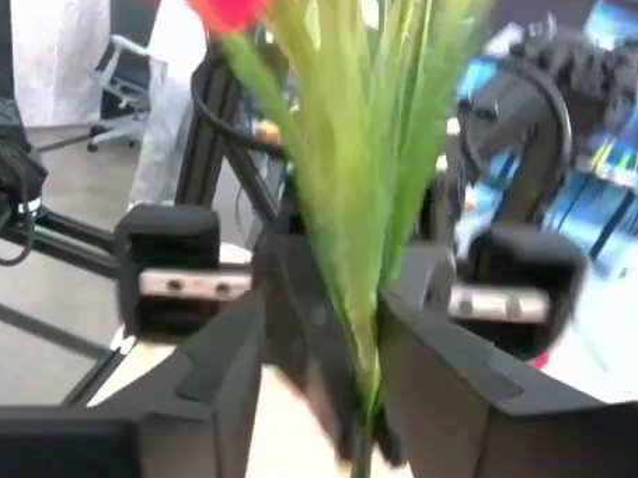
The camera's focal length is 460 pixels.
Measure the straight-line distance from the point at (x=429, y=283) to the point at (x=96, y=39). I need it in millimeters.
I get 3342 mm.

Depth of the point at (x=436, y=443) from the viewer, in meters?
The camera is 0.077 m from the point at (x=436, y=443).

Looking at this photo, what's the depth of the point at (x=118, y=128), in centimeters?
Close to 310.7 cm.

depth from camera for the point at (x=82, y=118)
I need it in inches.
Depth: 119.2 in.

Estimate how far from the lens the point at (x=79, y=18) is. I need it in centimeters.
The point at (x=79, y=18) sits about 270.6 cm away.

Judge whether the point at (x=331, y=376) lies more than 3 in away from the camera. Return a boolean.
true

